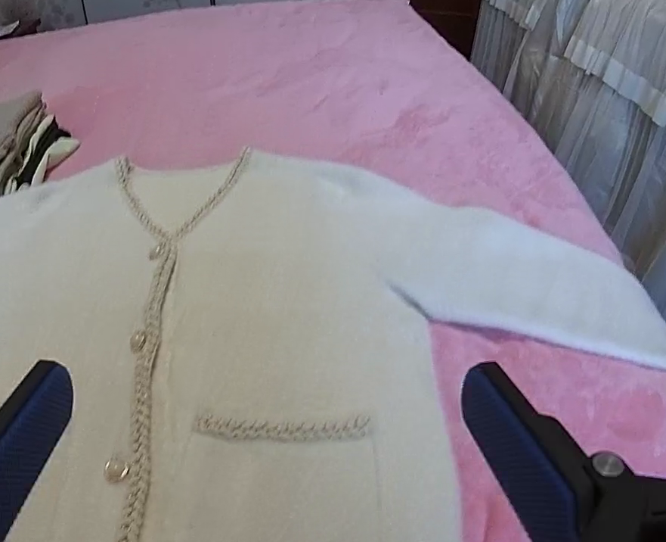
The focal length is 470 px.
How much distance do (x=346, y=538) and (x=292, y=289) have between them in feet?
0.829

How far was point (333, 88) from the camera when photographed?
846mm

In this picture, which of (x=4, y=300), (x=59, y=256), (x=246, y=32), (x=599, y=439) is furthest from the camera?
(x=246, y=32)

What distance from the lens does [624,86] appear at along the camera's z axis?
3.100ft

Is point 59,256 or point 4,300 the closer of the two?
point 4,300

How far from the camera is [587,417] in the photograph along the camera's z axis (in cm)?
36.5

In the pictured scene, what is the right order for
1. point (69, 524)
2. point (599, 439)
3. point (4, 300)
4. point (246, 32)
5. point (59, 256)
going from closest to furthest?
point (69, 524) < point (599, 439) < point (4, 300) < point (59, 256) < point (246, 32)

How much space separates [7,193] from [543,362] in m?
0.734

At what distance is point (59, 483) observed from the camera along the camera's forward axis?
0.305 m

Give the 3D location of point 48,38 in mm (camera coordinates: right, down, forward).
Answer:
(-1018, -839, 1288)

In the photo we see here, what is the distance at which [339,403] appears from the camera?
38.3 cm

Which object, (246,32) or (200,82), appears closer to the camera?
(200,82)

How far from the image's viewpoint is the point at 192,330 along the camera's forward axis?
42.9 cm

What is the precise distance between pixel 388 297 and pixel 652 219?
3.015 feet

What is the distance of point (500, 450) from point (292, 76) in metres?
0.922

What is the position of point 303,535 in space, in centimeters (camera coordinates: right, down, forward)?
(-1.5, 19.7, 30.4)

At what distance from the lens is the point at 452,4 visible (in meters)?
2.580

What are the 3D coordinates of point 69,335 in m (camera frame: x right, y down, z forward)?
(-0.264, 0.071, 0.412)

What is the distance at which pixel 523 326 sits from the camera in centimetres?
43.9

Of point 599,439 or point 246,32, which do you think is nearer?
point 599,439

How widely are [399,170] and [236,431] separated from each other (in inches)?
16.76

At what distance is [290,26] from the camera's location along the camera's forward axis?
46.23 inches

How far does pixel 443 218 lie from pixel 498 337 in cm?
17.1
